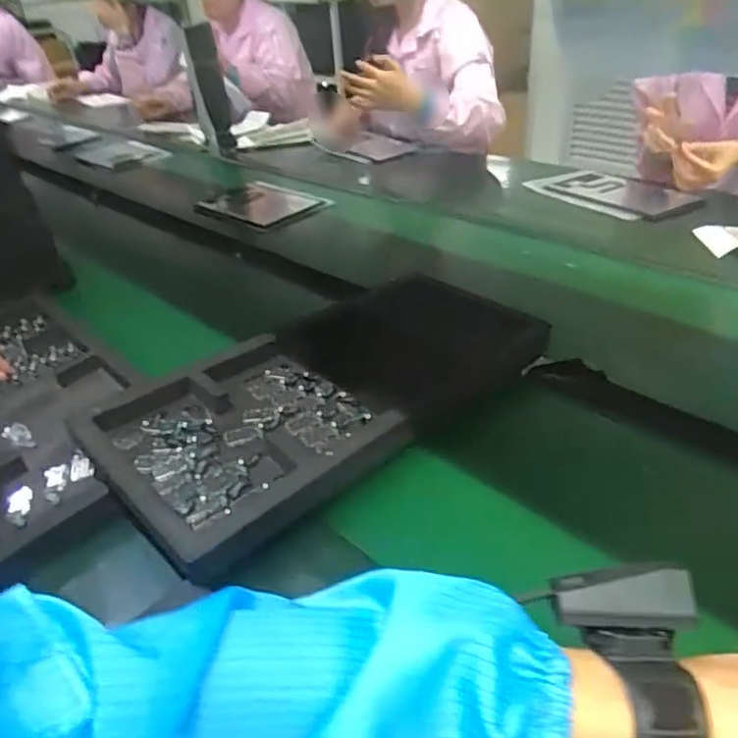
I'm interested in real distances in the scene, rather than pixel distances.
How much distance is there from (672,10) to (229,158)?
3.586ft

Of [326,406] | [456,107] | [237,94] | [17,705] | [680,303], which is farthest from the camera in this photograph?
[237,94]

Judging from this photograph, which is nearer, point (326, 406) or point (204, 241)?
point (326, 406)

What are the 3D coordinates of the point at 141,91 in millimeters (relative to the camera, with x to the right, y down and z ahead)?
(-786, -960, 2173)

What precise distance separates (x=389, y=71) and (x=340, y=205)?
0.25 meters

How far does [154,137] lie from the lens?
1809 mm

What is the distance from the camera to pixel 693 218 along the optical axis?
1.01 m

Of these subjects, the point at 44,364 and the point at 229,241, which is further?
the point at 229,241

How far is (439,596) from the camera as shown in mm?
287

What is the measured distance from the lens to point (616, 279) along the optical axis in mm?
902

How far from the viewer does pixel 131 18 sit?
1986 mm

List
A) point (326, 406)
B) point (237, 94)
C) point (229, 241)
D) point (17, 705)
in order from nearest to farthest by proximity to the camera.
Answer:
point (17, 705) → point (326, 406) → point (229, 241) → point (237, 94)

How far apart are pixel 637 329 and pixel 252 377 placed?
57.1 centimetres

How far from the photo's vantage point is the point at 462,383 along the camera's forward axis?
2.334 ft

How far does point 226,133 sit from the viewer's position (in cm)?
150.8

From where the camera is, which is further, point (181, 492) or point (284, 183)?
point (284, 183)

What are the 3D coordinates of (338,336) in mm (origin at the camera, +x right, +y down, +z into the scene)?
(-36, -38, 733)

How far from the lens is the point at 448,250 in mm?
1011

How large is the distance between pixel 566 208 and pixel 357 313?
57.3cm

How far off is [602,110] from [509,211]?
0.33 meters

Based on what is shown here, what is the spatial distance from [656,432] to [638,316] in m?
0.30

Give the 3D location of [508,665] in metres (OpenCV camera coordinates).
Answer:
(0.065, 0.138, 0.291)

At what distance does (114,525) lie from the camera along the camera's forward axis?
1.879ft
